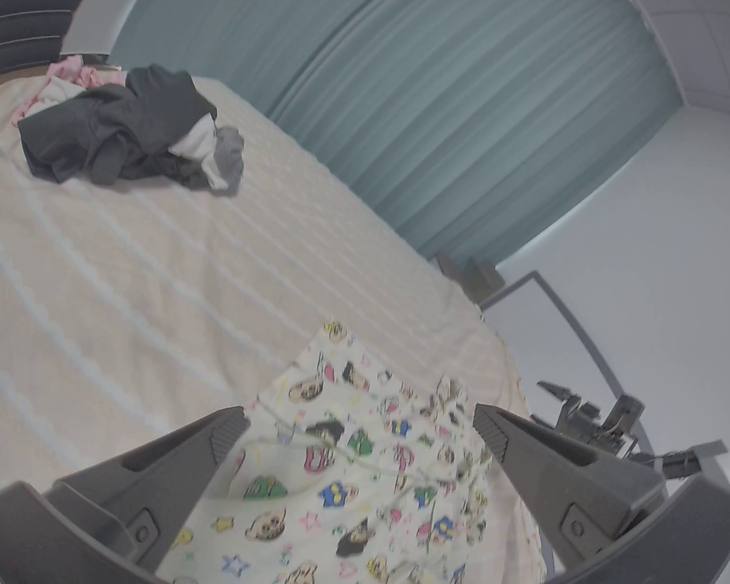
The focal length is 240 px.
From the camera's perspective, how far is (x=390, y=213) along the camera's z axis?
1480mm

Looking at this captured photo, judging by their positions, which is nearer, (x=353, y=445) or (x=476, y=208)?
(x=353, y=445)

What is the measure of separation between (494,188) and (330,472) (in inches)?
63.87

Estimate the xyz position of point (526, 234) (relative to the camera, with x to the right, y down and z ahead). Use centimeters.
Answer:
(112.1, -39.6, 149.2)

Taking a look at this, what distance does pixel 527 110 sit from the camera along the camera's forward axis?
1.027 meters

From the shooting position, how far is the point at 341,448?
0.292m

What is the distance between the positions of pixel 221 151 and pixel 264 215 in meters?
0.171

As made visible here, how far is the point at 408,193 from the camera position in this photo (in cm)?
139.7

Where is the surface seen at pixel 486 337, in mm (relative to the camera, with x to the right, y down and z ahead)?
(478, 180, 895)

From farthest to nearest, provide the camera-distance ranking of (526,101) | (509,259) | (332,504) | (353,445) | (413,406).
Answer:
1. (509,259)
2. (526,101)
3. (413,406)
4. (353,445)
5. (332,504)

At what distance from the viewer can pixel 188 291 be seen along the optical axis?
0.278 meters

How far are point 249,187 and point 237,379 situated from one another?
0.460 m

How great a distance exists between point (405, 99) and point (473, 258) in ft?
3.725

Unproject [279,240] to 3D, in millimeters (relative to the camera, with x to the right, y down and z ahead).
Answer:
(-180, -108, 492)

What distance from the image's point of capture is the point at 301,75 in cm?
101.9

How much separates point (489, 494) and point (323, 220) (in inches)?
33.82

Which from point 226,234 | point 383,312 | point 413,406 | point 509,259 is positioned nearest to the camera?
point 226,234

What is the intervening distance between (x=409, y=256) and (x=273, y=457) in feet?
3.334

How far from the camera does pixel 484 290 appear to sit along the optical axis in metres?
1.488

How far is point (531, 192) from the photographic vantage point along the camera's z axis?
1.318m

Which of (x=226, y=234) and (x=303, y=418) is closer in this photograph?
(x=303, y=418)

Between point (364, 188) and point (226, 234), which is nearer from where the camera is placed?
point (226, 234)

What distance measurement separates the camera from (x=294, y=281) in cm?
45.3
